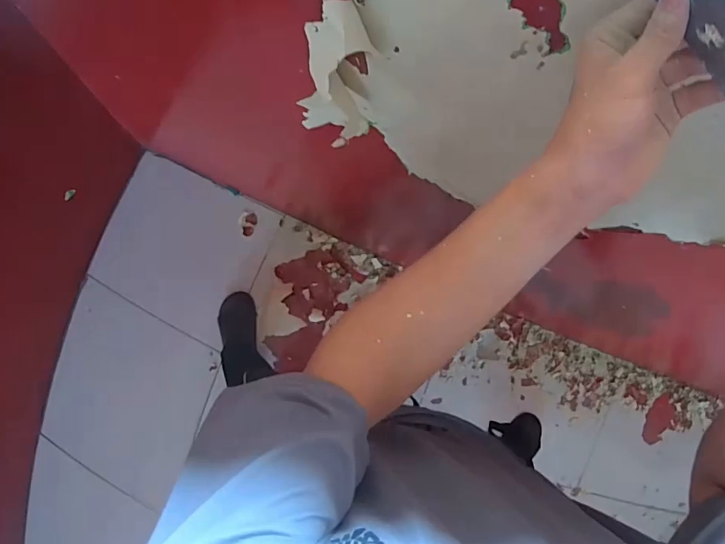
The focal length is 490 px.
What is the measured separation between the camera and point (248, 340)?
1389mm

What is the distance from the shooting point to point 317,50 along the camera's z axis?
0.379m

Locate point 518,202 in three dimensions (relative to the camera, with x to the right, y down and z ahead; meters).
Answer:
(0.084, -0.037, 0.252)

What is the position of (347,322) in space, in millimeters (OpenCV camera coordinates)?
(-10, 33, 323)

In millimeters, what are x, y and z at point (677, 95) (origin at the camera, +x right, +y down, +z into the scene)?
(173, -100, 218)

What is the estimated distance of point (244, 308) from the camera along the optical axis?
1404 mm

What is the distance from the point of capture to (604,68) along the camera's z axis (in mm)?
207

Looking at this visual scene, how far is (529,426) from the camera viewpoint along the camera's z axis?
1389 mm

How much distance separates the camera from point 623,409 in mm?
1399

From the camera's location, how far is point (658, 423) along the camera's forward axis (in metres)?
1.370

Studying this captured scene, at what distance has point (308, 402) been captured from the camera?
0.304 metres

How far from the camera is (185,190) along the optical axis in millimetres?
1445
